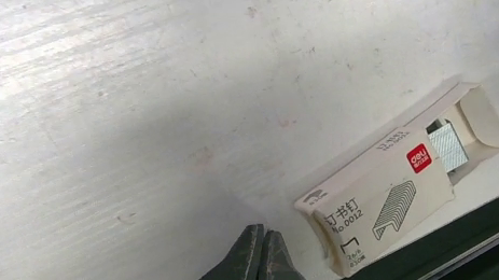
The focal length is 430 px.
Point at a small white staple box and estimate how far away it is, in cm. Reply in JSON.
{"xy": [403, 179], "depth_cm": 14.6}
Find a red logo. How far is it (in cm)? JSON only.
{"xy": [420, 158], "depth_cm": 14.7}
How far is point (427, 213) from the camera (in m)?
0.151
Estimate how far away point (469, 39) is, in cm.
16.8
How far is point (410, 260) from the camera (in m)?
0.184
